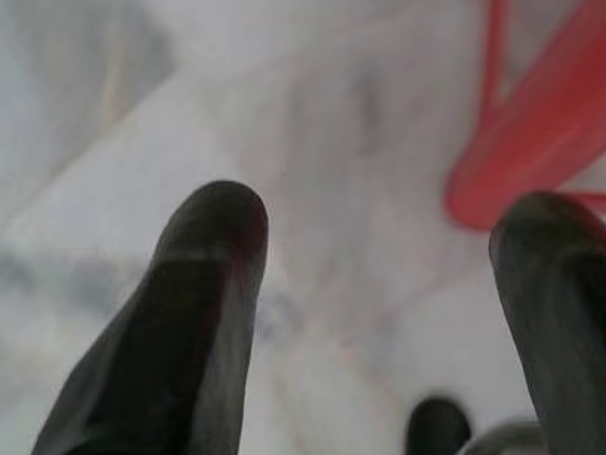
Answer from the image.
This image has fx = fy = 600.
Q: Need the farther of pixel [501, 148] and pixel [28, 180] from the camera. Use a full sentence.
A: Comparing how far pixel [501, 148] and pixel [28, 180] are from the camera, the farther is pixel [28, 180].
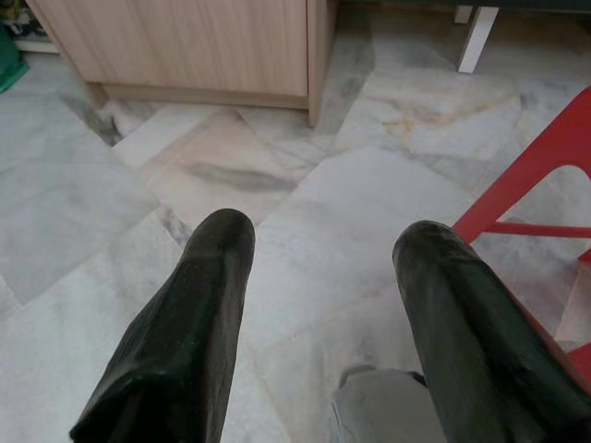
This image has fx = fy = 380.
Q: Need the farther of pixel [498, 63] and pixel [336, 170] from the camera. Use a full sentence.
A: Comparing how far pixel [498, 63] and pixel [336, 170] are from the camera, the farther is pixel [498, 63].
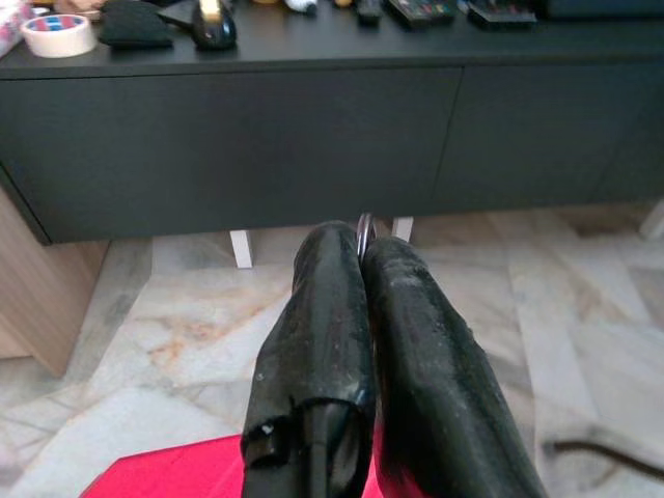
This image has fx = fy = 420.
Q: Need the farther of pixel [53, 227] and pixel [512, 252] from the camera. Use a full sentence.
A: Comparing how far pixel [53, 227] and pixel [512, 252] are from the camera, the farther is pixel [512, 252].
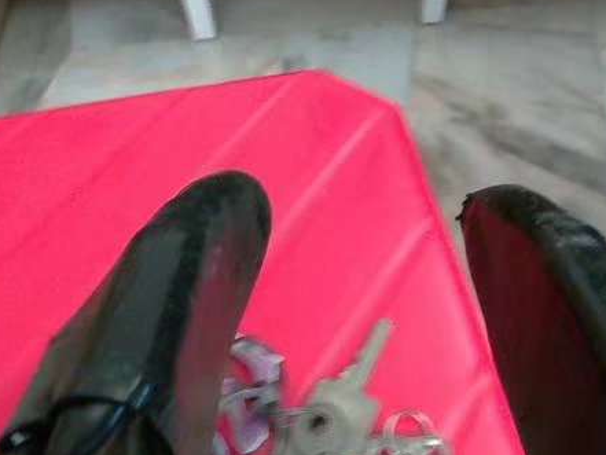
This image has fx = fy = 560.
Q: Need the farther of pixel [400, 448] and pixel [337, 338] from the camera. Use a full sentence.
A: Comparing how far pixel [400, 448] and pixel [337, 338] are from the camera, the farther is pixel [337, 338].
